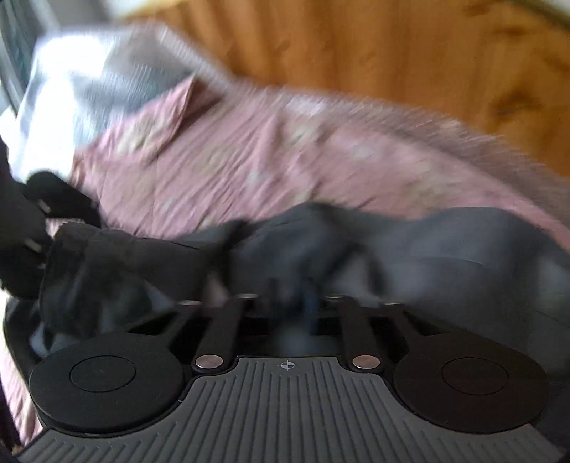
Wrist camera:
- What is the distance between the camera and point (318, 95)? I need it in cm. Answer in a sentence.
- The distance from the camera to point (318, 95) is 33.1 cm.
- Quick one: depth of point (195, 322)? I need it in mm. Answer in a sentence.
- The z-distance from the camera to point (195, 322) is 80 mm.
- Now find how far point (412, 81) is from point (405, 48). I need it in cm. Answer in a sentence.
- The estimated distance from point (412, 81) to point (405, 48) is 4.0 cm.
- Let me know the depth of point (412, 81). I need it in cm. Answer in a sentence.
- The distance between the lens and point (412, 81) is 23.7 cm.
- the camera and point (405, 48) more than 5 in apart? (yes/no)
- yes
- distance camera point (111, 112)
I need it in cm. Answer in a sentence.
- Measured from the camera, point (111, 112) is 45.5 cm away.
